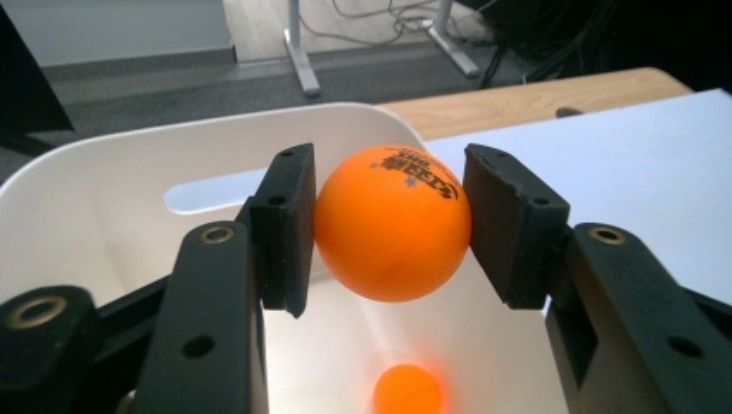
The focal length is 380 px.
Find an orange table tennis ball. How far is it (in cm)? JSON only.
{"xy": [392, 207], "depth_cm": 9.5}
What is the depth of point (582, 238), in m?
0.074
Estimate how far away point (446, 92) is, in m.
1.705
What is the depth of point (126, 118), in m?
1.380
